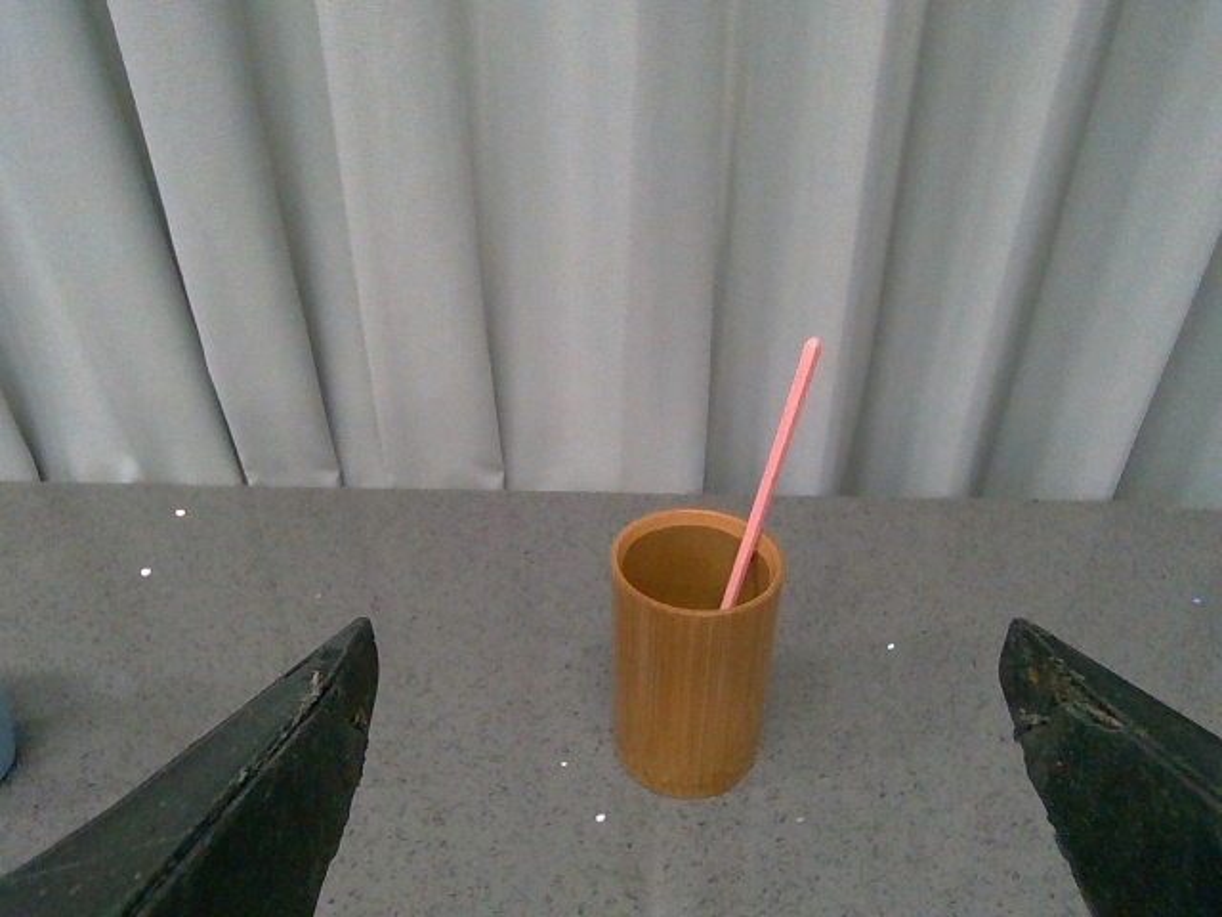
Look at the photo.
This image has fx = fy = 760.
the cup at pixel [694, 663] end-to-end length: 14.9 cm
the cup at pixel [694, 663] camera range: 34.6 cm
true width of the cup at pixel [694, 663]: 7.4 cm
